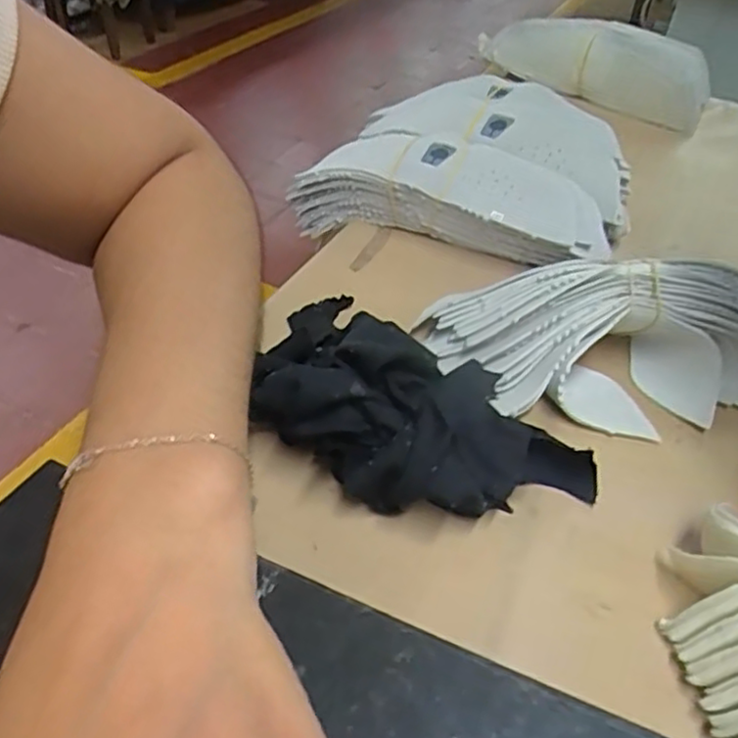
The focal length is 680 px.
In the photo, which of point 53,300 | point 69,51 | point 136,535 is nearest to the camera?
point 136,535

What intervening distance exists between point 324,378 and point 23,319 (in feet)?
4.848

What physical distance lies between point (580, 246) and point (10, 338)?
1425mm

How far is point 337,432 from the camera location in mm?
273

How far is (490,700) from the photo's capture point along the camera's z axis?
208 millimetres

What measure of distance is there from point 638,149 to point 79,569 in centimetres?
58.8

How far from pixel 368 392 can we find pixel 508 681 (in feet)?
0.378

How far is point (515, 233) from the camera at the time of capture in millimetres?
406

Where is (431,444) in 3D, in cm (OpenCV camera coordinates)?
(2.4, 3.0, 26.8)

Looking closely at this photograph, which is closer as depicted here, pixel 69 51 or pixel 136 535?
pixel 136 535

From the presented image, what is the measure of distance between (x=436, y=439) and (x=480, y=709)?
0.097 meters

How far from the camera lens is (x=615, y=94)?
60.8 centimetres

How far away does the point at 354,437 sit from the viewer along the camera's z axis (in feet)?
0.891

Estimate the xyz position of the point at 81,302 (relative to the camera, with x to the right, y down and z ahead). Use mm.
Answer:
(-638, -147, 1521)

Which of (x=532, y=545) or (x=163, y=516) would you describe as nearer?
(x=163, y=516)

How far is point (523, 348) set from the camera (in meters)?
0.331

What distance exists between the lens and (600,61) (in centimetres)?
61.6

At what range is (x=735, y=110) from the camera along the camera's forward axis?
65.6 cm

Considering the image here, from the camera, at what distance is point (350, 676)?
209mm

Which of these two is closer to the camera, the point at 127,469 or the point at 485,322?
the point at 127,469

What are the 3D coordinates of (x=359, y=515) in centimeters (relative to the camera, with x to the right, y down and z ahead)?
(-0.4, 6.1, 28.4)

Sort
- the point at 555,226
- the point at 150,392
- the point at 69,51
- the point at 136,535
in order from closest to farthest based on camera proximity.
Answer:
the point at 136,535 < the point at 150,392 < the point at 69,51 < the point at 555,226

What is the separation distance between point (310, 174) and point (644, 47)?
340 mm
